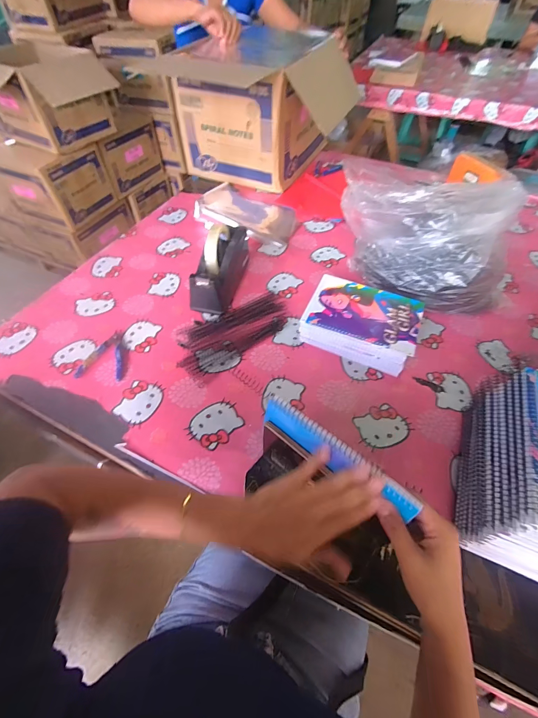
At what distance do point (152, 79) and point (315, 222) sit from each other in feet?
5.277

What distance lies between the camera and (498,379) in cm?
45.4

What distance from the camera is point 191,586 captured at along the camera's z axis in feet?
1.764

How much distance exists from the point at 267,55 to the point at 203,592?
166.4 cm

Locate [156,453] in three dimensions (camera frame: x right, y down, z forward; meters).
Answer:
(-0.178, 0.149, 0.508)

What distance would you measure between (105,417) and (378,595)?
0.479m

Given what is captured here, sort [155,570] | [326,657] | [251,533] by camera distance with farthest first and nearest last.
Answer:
[155,570], [326,657], [251,533]

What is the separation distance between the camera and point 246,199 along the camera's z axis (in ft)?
3.334

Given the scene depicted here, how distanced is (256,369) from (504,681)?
19.99 inches

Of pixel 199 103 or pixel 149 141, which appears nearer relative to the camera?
pixel 199 103

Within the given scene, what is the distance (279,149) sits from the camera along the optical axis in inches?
35.89

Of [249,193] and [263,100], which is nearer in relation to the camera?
[263,100]

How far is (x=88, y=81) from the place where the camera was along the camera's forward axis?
1514mm

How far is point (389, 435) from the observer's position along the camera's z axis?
1.733 feet

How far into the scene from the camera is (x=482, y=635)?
0.388 m

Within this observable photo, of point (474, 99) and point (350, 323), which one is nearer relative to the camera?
point (350, 323)

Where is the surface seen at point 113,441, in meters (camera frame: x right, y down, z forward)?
(-0.247, 0.131, 0.512)

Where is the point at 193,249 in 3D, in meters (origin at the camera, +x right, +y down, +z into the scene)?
(-0.195, -0.282, 0.826)

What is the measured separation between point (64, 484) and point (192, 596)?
32.6 cm

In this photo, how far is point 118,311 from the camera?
0.707m

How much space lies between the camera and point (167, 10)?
977mm

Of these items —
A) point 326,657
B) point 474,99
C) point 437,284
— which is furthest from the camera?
point 474,99

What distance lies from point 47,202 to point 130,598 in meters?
1.841
